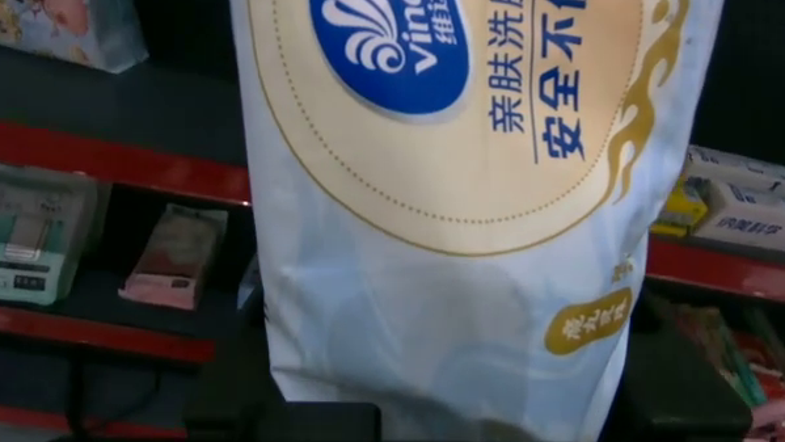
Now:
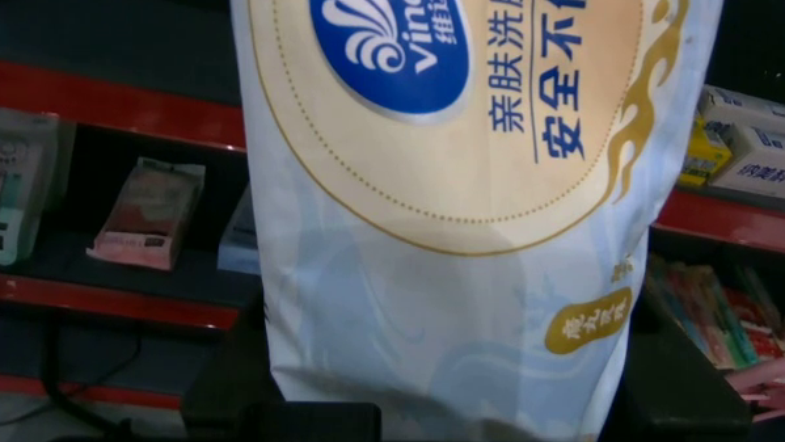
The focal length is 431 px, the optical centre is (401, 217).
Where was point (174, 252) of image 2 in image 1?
[198, 293]
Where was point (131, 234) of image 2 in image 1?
[159, 276]
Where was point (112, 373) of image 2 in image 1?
[131, 410]
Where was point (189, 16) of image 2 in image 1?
[222, 89]
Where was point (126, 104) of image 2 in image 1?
[168, 169]
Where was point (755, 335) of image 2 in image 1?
[765, 378]
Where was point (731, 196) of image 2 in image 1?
[712, 246]
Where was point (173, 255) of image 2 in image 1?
[197, 296]
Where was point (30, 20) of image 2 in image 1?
[92, 98]
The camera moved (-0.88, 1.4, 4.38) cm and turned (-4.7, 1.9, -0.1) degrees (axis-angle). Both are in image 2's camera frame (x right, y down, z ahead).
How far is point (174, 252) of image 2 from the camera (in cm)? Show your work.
Same point in image 1: (198, 293)
Lens distortion: small
With the camera's turn undone = (198, 293) rotated by (4.7, -1.9, 0.1) degrees = (183, 258)
Parallax in x = 183 - 174 = 9 px, too small to triangulate
Depth by eye ≈ 69.8 cm
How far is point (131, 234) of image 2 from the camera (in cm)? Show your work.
Same point in image 1: (159, 276)
Lens distortion: small
With the camera's turn undone = (159, 276) rotated by (4.7, -1.9, 0.1) degrees = (142, 241)
Parallax in x = 142 - 131 = 11 px
Pixels from centre = 142 - 401 = -259 px
Depth = (focal length * move right - pixels from centre * move ahead) / parallax = (431 * (-0.88) - (-259) * 4.38) / 11 = (-379.28 - (-1134.42)) / 11 = 755.14 / 11 = 68.6 cm
